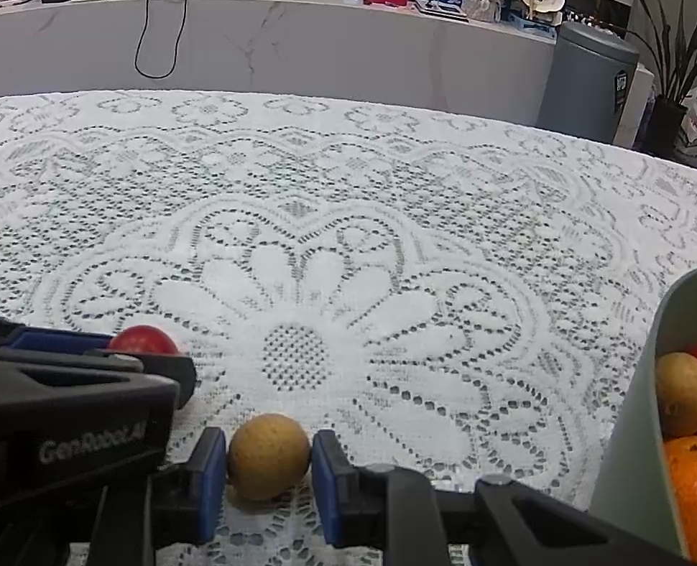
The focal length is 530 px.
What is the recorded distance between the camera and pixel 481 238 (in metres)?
0.304

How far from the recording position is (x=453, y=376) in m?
0.217

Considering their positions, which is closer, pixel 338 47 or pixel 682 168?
pixel 682 168

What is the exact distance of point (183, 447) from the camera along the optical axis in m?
0.173

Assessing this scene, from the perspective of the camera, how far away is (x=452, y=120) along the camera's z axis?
44.7 cm

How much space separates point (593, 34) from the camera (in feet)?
4.275

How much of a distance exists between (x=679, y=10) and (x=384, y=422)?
2.101 m

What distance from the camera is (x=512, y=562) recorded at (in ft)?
0.215

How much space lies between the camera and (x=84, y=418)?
3.09 inches

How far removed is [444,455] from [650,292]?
190 mm

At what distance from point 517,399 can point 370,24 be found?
4.822ft

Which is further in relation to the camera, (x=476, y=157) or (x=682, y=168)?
(x=682, y=168)

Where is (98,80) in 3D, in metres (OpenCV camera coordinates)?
(-0.763, -0.652, 1.478)

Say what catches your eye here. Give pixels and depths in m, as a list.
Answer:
- green bowl (637, 442): 0.108 m
- round brown fruit (266, 455): 0.136 m

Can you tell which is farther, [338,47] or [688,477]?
[338,47]

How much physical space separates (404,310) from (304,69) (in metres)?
1.439

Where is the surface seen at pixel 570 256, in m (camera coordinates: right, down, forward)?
(0.133, -0.017, 0.303)

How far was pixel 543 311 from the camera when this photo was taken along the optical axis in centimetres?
26.0
